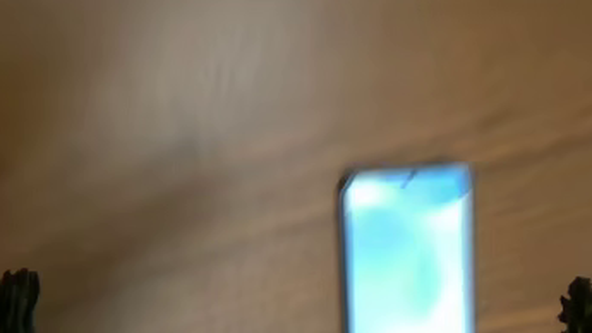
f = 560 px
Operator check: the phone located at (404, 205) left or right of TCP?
right
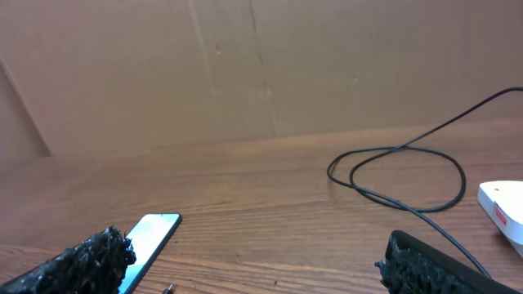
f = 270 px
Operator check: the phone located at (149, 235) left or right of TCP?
left
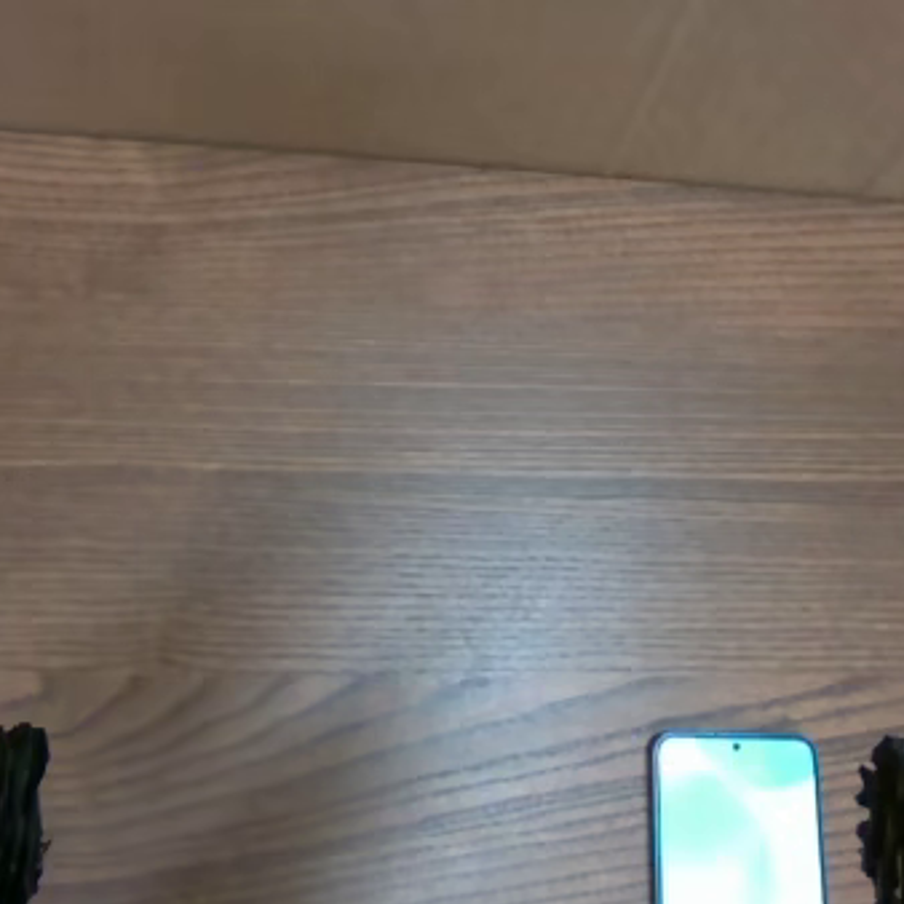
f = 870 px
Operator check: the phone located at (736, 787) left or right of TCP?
right
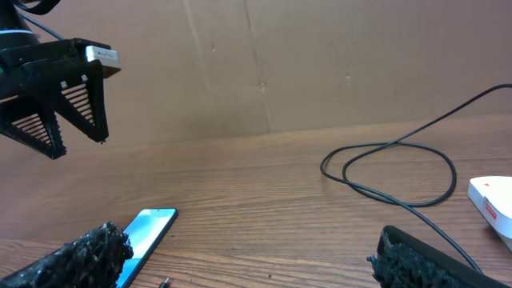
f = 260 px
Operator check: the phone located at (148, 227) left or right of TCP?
left
